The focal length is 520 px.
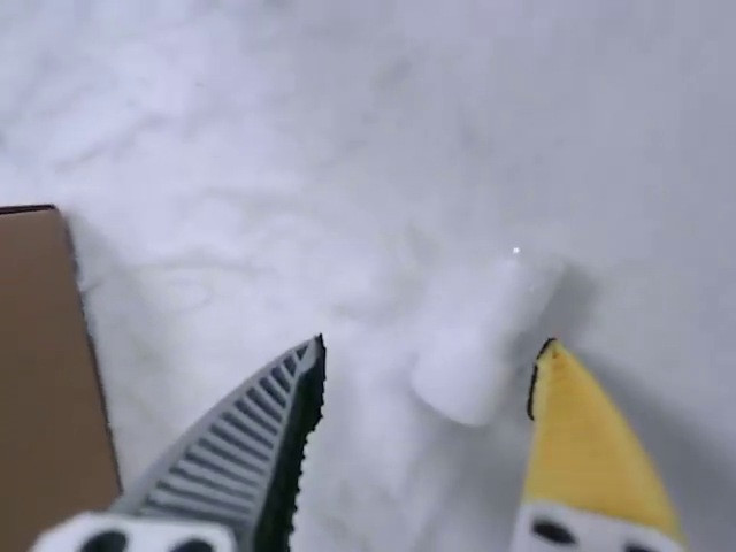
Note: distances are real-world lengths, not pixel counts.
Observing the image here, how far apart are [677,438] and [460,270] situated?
0.210ft

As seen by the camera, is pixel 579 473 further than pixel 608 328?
No

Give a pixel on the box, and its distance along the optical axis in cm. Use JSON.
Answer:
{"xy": [40, 368], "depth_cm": 15.8}

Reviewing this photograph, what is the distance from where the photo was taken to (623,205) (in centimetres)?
11.7

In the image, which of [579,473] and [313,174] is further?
[313,174]

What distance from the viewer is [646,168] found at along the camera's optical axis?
0.375ft

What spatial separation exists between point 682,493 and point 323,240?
10.9cm

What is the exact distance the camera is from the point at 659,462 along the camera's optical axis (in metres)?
0.125

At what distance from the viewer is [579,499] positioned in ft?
0.262

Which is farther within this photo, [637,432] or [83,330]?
[83,330]

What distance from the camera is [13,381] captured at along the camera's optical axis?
149 millimetres

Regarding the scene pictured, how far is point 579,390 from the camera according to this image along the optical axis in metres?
0.105

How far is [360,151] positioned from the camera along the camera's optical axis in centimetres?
13.4

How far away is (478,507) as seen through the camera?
0.142 metres

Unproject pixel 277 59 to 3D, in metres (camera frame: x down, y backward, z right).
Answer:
(-0.058, -0.138, -0.024)

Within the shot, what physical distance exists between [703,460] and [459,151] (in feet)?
0.304

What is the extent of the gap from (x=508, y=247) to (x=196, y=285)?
9.5 centimetres

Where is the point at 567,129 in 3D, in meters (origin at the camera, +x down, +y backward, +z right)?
(-0.034, -0.117, 0.045)
